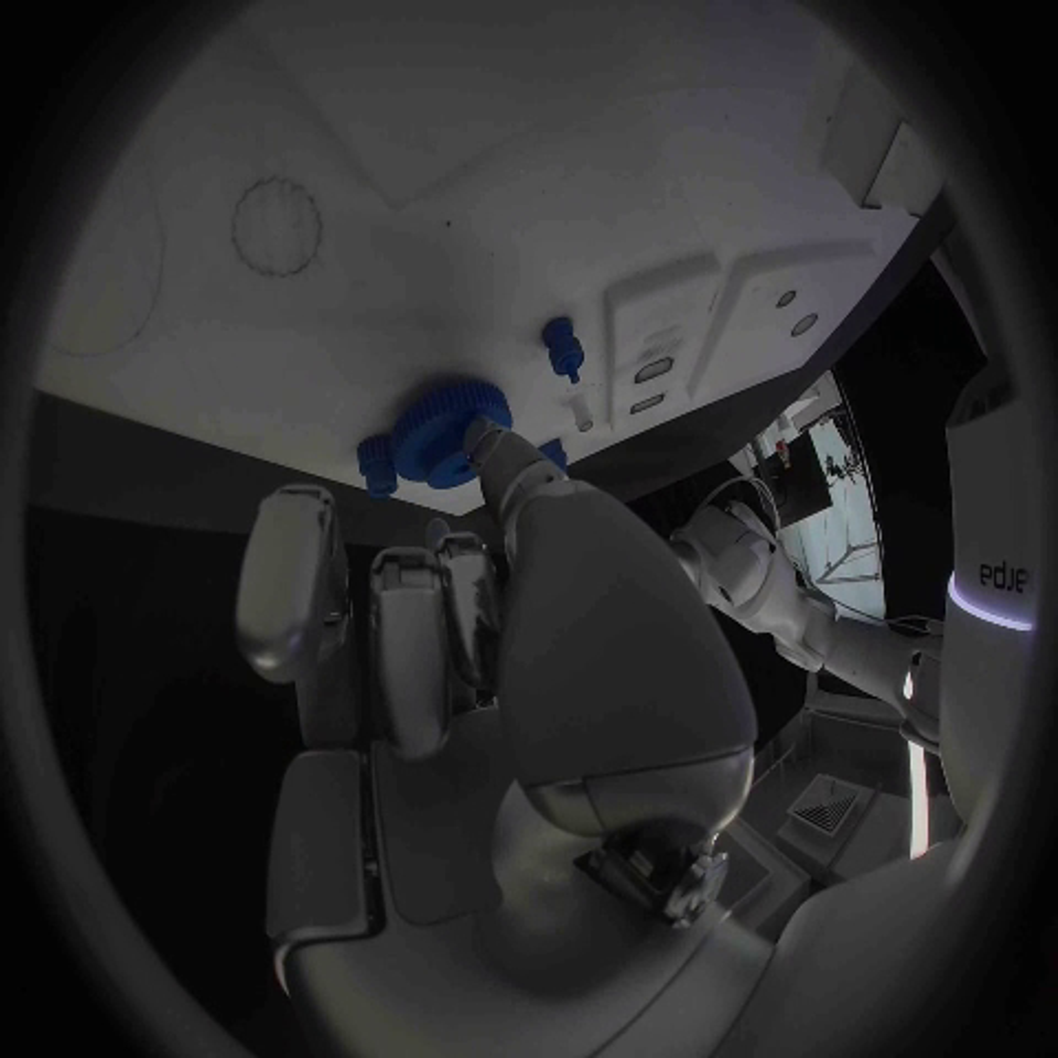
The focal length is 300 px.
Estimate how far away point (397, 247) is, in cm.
6.3
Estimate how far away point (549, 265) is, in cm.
8.5
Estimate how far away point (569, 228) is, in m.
0.073
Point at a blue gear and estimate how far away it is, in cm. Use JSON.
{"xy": [428, 439], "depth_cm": 12.9}
